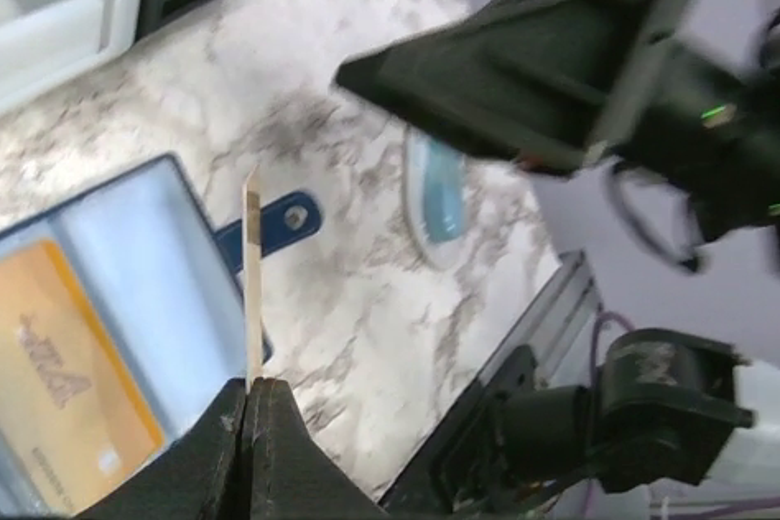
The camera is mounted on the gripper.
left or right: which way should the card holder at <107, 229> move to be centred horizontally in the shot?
right

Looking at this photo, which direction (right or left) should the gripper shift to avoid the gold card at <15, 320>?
right

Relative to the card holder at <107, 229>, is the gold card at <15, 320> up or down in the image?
down

